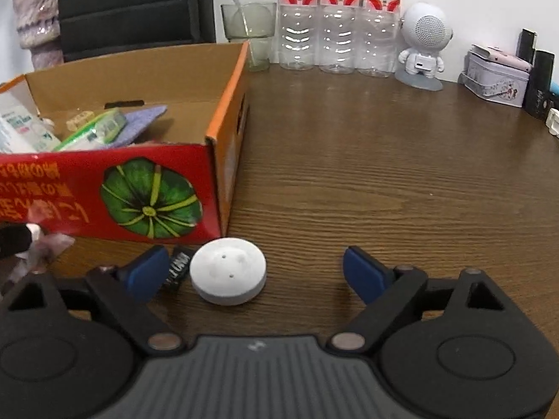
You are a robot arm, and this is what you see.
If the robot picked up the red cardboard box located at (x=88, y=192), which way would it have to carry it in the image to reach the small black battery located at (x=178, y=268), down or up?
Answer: down
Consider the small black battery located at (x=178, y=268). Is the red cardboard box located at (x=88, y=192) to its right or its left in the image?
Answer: left
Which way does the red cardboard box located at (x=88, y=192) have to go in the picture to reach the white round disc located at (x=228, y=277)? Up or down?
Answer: down
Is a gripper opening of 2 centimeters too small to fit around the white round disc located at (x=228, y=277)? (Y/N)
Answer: Y
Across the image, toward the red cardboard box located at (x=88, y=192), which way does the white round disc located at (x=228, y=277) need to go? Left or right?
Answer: left
